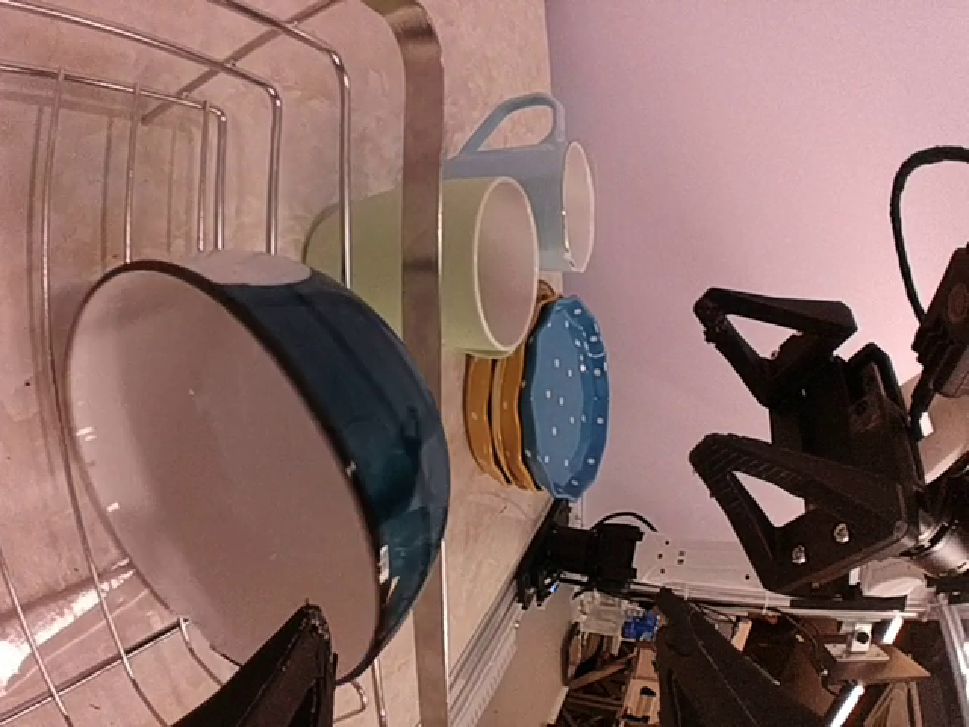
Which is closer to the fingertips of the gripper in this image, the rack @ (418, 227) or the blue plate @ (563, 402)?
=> The rack
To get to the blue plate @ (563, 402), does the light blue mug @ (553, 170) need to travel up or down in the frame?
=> Down
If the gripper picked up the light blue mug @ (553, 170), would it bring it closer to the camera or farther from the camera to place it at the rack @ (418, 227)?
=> Closer
